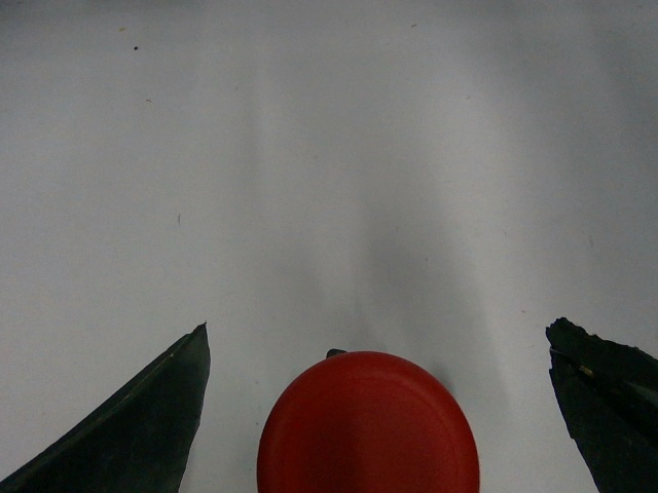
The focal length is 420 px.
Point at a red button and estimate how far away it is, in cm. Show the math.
Position in the image: (364, 423)
Endpoints: (266, 422), (467, 422)
Span in the image = 467 − 266 = 201 px
Actual span ≈ 3.8 cm
Distance = focal length × actual span / span in the image = 420 × 3.8 / 201 = 7.9 cm
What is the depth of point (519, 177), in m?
0.166
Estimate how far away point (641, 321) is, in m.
0.144
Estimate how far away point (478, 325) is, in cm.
14.7
